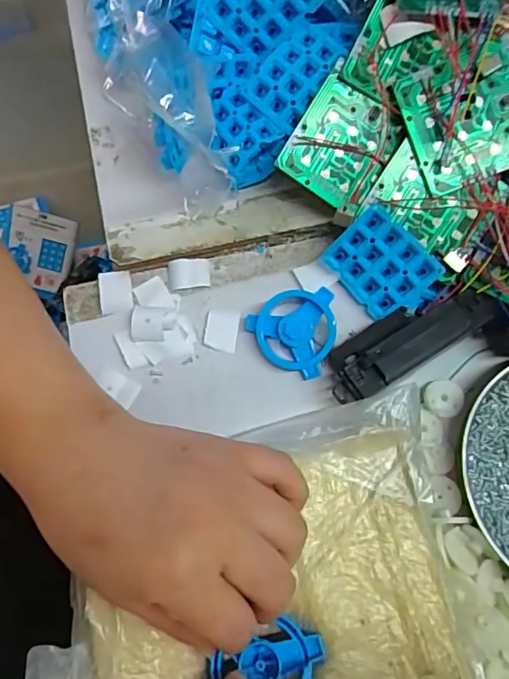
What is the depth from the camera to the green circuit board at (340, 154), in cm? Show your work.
Edges: (371, 99), (310, 192)
True span across the line of sight ≈ 6.8 cm
Span in pixels = √((371 − 310)² + (192 − 99)²) = 111 px
Focal length ≈ 530 px
Distance = focal length × true span ÷ span in pixels = 530 × 6.8 ÷ 111 = 32.5 cm
